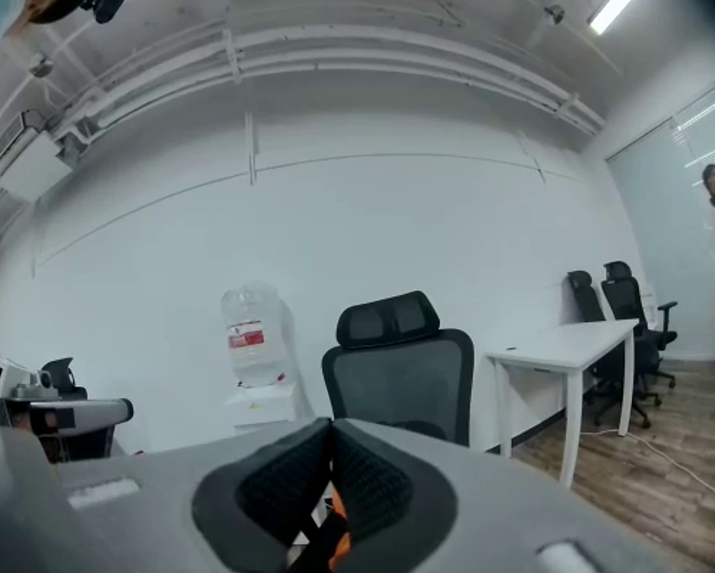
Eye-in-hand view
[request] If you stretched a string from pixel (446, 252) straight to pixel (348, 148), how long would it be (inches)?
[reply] 38.2 in.
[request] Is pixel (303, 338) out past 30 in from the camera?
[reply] Yes.
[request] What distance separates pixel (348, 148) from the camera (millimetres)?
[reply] 1424 mm.
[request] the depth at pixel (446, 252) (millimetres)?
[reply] 1360 mm.
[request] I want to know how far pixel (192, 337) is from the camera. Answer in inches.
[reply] 39.3 in.
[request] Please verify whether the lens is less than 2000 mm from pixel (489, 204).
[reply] Yes.
